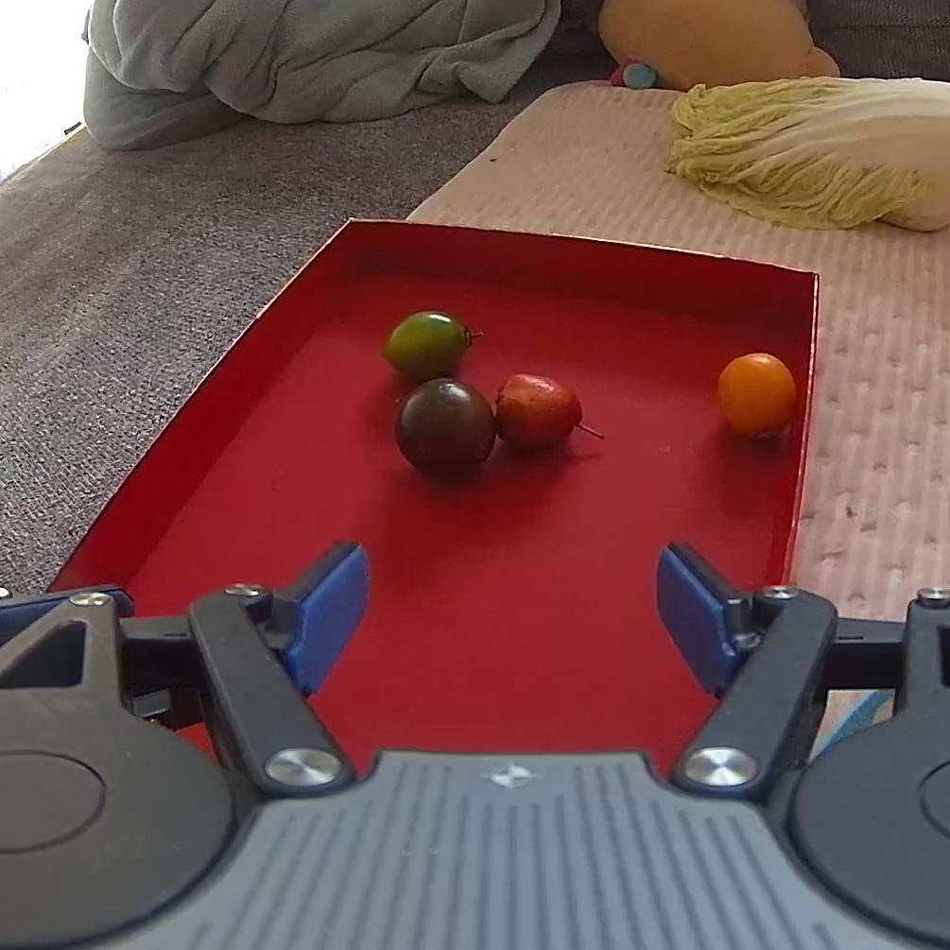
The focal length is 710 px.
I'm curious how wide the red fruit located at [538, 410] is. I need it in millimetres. That'd be about 33 millimeters.
